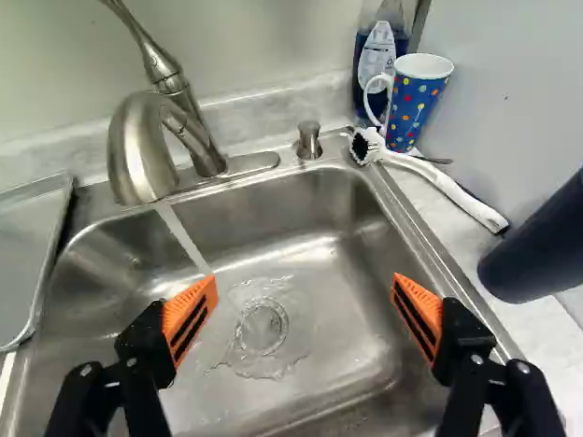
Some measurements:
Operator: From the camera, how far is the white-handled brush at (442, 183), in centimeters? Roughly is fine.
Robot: approx. 36 centimeters
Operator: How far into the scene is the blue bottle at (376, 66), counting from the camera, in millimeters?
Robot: approx. 392 millimeters
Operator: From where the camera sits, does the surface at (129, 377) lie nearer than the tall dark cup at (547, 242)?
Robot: yes
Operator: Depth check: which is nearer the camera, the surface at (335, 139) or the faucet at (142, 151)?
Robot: the faucet at (142, 151)
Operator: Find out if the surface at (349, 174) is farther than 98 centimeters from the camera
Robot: no
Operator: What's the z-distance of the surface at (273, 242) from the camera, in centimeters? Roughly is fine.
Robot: approx. 54 centimeters
